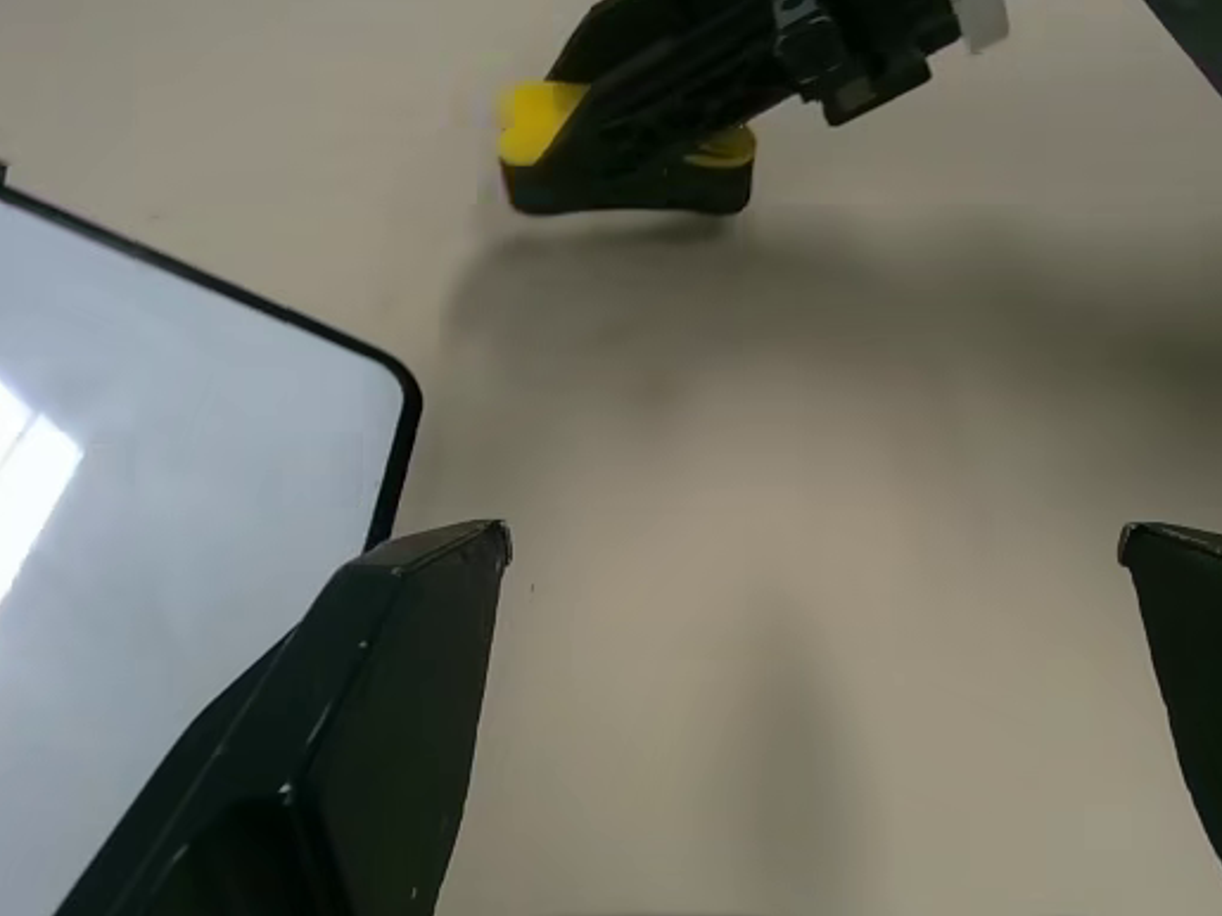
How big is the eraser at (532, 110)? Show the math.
Real size: about 2.6 cm
Opposite edges: (500, 159), (553, 80)
Size in pixels = sqrt((553 - 500)^2 + (159 - 80)^2) = 95 px
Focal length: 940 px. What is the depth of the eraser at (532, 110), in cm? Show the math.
Depth = focal length * real size / size in pixels = 940 * 2.6 / 95 = 25.7 cm
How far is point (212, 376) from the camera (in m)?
0.195
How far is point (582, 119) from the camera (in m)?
0.227
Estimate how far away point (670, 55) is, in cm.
20.9
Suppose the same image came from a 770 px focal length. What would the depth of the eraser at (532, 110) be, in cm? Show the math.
Depth = focal length * real size / size in pixels = 770 * 2.6 / 95 = 21.1 cm
